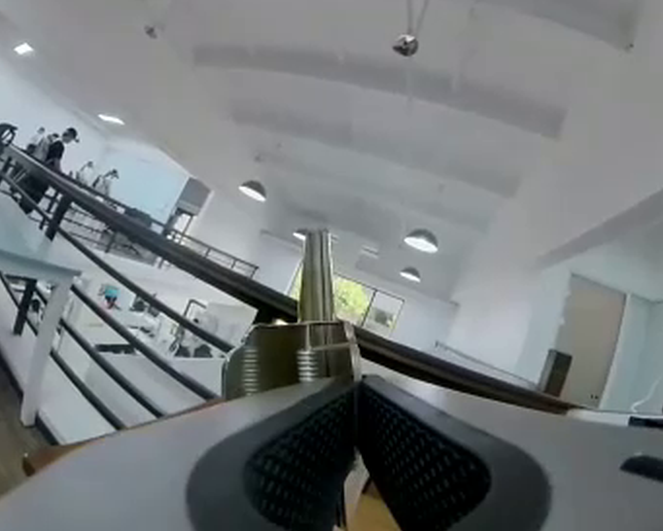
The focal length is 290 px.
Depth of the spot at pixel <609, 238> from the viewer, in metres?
1.77
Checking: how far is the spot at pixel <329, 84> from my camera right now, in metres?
3.74
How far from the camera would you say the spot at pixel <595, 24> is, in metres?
1.40
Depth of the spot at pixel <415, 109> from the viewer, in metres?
3.52
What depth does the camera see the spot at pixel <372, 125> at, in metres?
4.18
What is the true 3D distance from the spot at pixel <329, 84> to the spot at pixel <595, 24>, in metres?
3.29
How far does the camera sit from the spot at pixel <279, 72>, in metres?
3.87
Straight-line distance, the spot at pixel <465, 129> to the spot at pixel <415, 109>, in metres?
0.74
